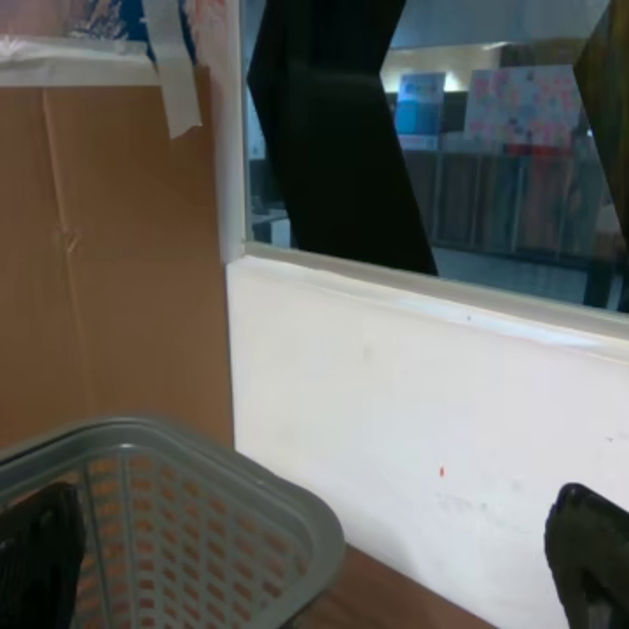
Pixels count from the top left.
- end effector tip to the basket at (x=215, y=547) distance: 0.438m.
